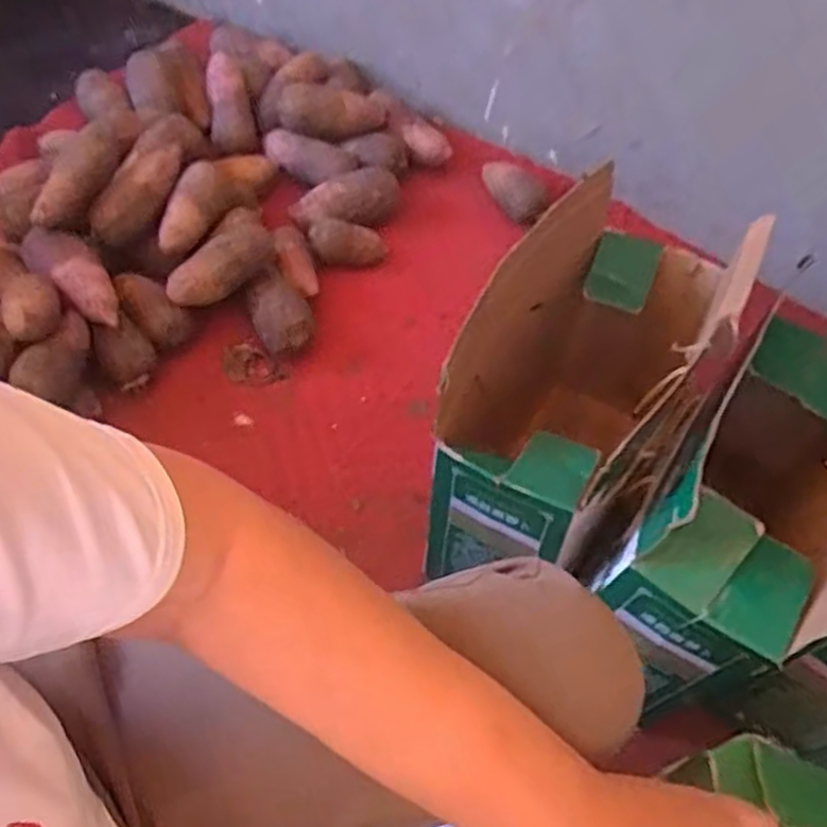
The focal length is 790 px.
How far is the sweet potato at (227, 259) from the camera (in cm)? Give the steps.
Opposite edges: (175, 304), (267, 230)
True span ≈ 15.5 cm
Span in pixels = sqrt((267 - 175)^2 + (304 - 230)^2) = 118 px
Distance from the camera = focal length * true span / span in pixels = 790 * 15.5 / 118 = 103.8 cm
